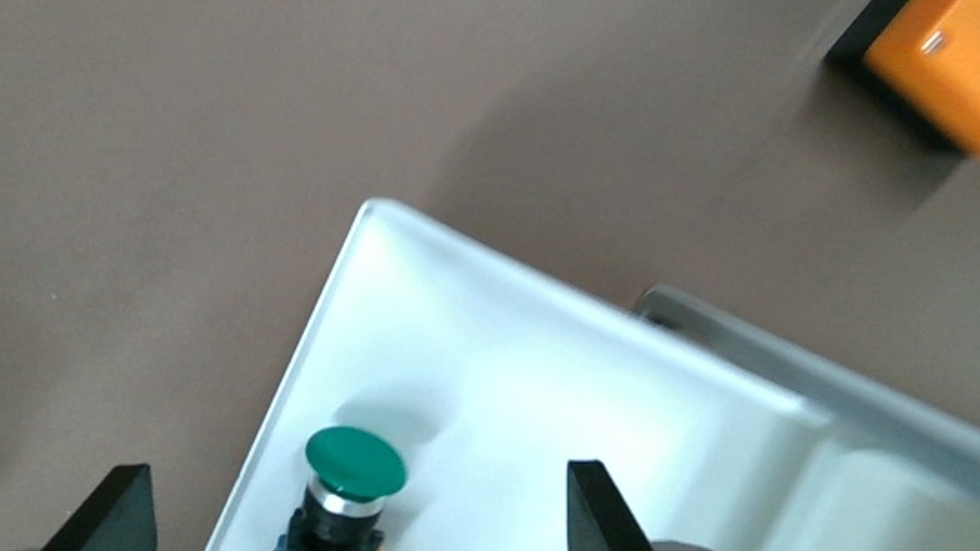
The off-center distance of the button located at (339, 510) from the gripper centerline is 0.012 meters left.
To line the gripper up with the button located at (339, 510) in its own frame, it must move 0.051 meters down.
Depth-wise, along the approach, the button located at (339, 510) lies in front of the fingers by 0.077 meters.
